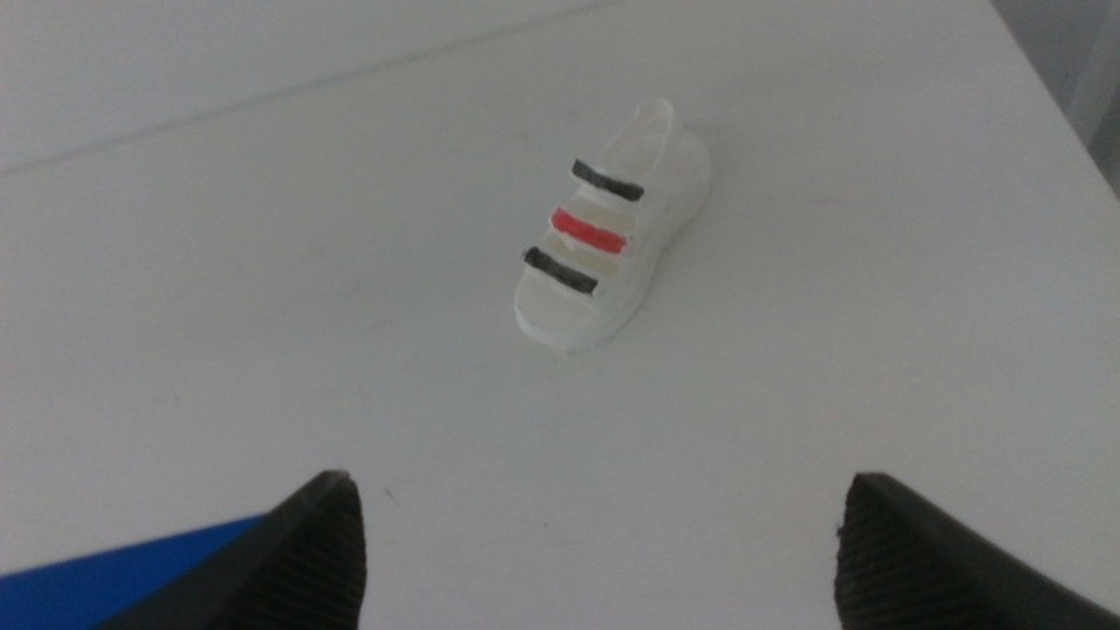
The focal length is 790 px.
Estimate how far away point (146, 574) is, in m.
0.36
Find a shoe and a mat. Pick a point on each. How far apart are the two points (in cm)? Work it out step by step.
Shoe: pixel (613, 224), depth: about 34.8 cm
Mat: pixel (140, 569), depth: about 36.1 cm
Gap in the image plane: about 26.4 cm
Depth gap = 36.1 - 34.8 = 1.3 cm
Distance = sqrt(gap in the image plane^2 + depth gap^2) = sqrt(26.4^2 + 1.3^2) = 26.4 cm
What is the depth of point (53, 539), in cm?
38.1
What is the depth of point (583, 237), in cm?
34.3
